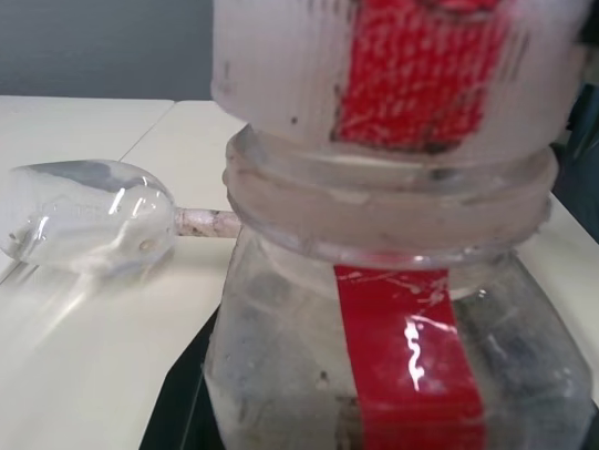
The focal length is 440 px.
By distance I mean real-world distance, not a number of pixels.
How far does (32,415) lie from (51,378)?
0.020m

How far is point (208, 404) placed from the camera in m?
0.063

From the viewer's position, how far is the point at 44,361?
0.223 metres

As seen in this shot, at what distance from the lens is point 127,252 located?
259 mm

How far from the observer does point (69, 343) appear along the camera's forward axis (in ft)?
0.765

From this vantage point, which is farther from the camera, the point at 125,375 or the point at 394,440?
the point at 125,375

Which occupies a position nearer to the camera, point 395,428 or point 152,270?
point 395,428

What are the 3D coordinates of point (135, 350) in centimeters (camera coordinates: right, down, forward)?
(-8.5, 6.6, 22.8)

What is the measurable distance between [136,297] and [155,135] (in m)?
0.277

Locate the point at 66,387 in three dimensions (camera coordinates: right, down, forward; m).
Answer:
(-0.111, 0.078, 0.210)

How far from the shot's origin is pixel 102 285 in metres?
0.272

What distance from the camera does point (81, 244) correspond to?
254 millimetres

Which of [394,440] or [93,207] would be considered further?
[93,207]

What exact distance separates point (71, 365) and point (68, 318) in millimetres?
36

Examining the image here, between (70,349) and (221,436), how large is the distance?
0.669 feet

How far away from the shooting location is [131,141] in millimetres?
480

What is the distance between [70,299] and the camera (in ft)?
0.856
